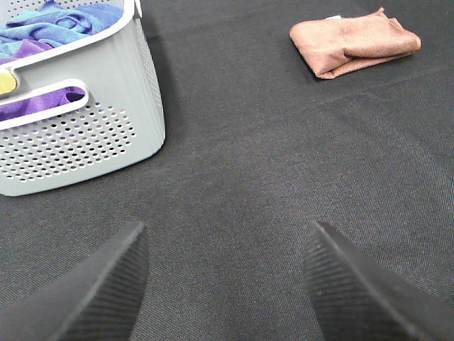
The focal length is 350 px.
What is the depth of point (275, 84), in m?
0.548
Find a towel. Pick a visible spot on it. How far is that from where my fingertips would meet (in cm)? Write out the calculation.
Where the fingertips would meet: pixel (225, 247), depth ≈ 12.1 cm
Towel: pixel (336, 46), depth ≈ 55.0 cm
Forward = object depth − fingertip depth = 55.0 − 12.1 = 42.9 cm
Right of the fingertips ≈ 17.3 cm
Down from the fingertips ≈ -20.1 cm
Distance = √(forward² + right² + down²) = √(42.9² + 17.3² + (-20.1)²) = 50.4 cm
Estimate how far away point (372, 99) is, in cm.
50.4
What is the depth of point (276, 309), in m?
0.336
